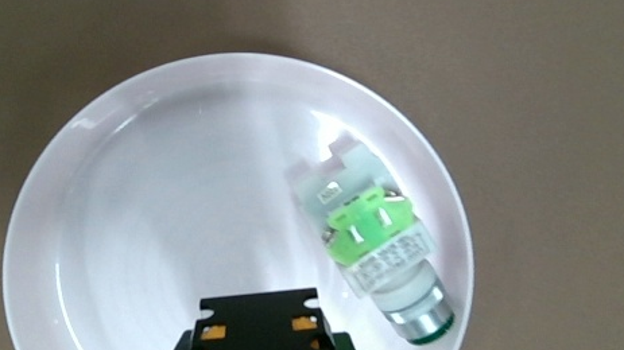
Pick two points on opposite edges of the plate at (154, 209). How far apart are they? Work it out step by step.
Physical size ≈ 17.7 cm
Edges: (6, 247), (466, 218)
Size in the image = √((466 - 6)² + (247 - 218)²) = 461 px
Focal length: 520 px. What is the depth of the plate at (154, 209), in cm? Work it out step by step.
Depth = focal length × physical size / size in the image = 520 × 17.7 / 461 = 20.0 cm
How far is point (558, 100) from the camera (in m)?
0.219
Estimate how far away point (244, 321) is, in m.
0.139
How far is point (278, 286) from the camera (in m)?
0.221
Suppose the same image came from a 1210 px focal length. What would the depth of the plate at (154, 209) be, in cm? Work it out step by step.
Depth = focal length × physical size / size in the image = 1210 × 17.7 / 461 = 46.5 cm
